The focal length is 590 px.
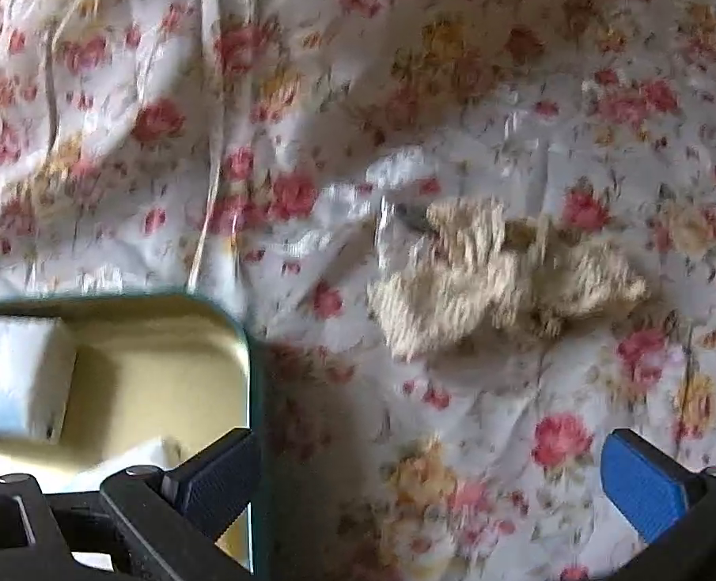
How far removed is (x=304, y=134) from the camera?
26.2 centimetres

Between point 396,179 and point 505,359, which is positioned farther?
point 396,179

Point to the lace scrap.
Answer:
(499, 277)

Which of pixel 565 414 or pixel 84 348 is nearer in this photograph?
pixel 565 414

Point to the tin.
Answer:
(251,416)

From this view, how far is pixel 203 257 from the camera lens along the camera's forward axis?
0.837 feet

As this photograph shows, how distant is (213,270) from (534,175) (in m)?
0.15

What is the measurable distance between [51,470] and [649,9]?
42.2 centimetres

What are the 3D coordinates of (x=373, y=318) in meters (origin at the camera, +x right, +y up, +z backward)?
(0.006, -0.012, -0.242)

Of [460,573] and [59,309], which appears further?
[59,309]

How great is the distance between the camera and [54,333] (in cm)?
22.4

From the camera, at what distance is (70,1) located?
0.25 metres

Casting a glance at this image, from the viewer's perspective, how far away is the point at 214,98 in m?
0.26

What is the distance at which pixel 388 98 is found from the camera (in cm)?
27.4

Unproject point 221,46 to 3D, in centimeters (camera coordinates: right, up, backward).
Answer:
(-6.4, 11.0, -24.8)

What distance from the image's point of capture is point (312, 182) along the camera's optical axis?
27.3 cm

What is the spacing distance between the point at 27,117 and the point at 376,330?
220mm

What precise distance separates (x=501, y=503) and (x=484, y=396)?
0.139ft

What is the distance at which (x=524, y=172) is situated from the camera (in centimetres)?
26.3
